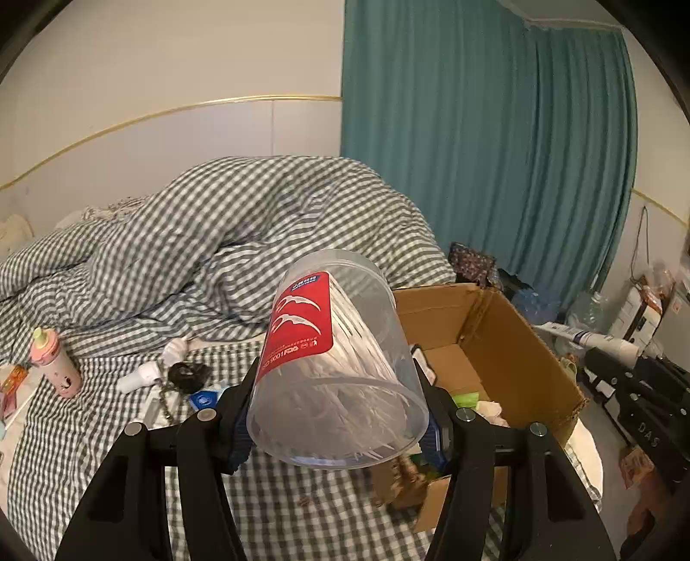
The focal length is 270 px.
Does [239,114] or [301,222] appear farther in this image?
[239,114]

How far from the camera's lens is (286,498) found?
0.267m

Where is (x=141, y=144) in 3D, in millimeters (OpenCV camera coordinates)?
(-921, -716, 857)

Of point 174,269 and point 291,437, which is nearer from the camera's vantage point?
point 291,437

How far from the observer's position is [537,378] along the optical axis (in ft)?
0.929

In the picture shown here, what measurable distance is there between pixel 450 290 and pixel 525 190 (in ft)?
6.641

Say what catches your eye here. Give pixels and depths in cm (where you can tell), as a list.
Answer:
- cardboard box (518, 345): 33.2 cm
- white small bottle (138, 378): 37.4 cm
- clear plastic jar (336, 357)
- pink bottle (55, 362)
- chain (164, 405)
- rumpled checked duvet (241, 241): 46.0 cm

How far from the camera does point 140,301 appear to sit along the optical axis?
41.0cm

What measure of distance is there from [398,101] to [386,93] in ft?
0.275

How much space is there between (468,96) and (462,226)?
3.151 feet

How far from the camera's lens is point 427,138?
4.285 feet

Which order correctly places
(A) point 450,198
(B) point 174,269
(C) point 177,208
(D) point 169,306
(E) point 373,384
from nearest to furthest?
(E) point 373,384
(C) point 177,208
(B) point 174,269
(D) point 169,306
(A) point 450,198

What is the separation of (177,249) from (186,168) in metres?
0.910

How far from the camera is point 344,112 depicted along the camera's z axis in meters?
1.111

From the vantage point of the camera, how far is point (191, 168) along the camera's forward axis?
16.25 inches

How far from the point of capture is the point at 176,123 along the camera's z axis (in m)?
0.872

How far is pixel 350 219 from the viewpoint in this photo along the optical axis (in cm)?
50.1

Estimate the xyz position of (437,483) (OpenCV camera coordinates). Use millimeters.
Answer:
(84, 153, 166)
